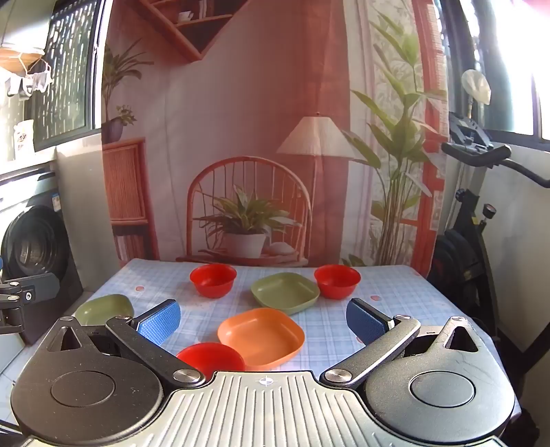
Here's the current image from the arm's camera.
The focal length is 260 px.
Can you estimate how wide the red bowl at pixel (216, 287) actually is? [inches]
4.2 inches
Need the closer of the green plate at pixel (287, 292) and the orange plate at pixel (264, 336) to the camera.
the orange plate
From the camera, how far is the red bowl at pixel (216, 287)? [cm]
57.9 centimeters
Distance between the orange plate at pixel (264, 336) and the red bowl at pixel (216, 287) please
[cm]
16.6 centimeters
